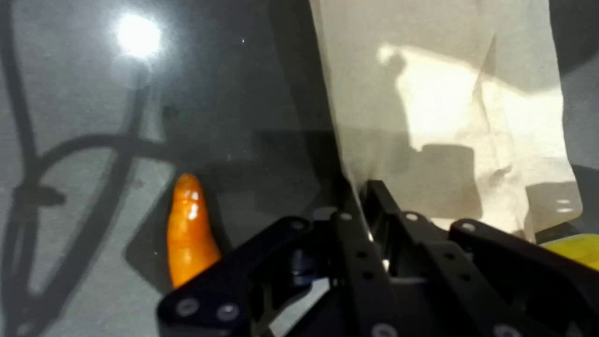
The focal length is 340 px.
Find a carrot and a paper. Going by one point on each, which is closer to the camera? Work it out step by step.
Carrot: at (194, 254), depth ~ 14.6 cm
Paper: at (440, 67), depth ~ 16.8 cm
Compare the depths: 14.6 < 16.8
Closer to the camera: carrot
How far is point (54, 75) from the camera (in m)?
0.149
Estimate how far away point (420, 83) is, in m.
0.169
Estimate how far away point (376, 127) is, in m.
0.167
